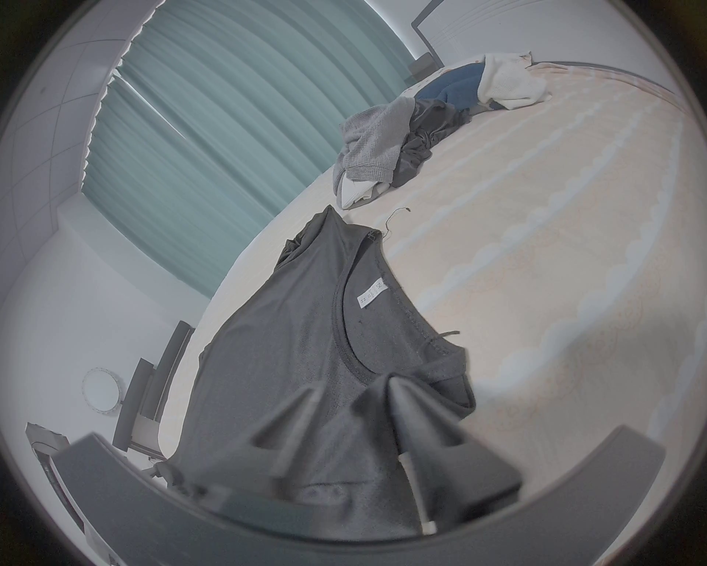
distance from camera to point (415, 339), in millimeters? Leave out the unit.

125

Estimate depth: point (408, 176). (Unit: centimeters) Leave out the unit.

27.4

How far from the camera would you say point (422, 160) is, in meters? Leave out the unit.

0.287

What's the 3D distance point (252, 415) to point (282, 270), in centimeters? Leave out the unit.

25.9

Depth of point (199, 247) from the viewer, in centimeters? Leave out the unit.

174.7

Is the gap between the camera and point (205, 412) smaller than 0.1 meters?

No.

